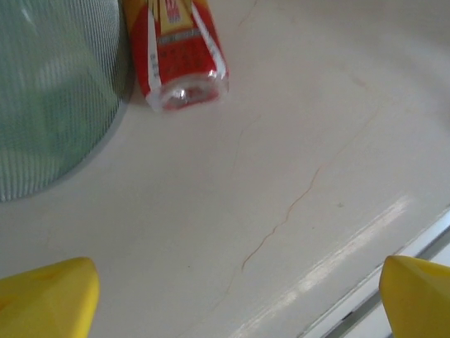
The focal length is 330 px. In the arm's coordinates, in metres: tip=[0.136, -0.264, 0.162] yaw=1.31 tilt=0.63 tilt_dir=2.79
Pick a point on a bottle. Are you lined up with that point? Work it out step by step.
Bottle: pixel (175, 34)
Going straight down, the gripper lands at: (225, 236)
Offset right in the picture ≈ -0.033 m
Offset up in the picture ≈ 0.127 m
Picture right, in the arm's axes = (cos(yaw), sin(yaw)) = (cos(1.31), sin(1.31)) = (0.258, 0.966)
Picture up, in the arm's axes = (-sin(yaw), cos(yaw)) = (-0.966, 0.258)
Move = offset right * picture right + offset up * picture up = -0.033 * (0.258, 0.966) + 0.127 * (-0.966, 0.258) = (-0.131, 0.001) m
Target = tip + move = (0.136, -0.264) + (-0.131, 0.001) = (0.005, -0.263) m
Distance to move = sqrt((-0.131)^2 + 0.001^2) = 0.131 m
Lined up (within 0.02 m)? 0.131 >= 0.02, so no
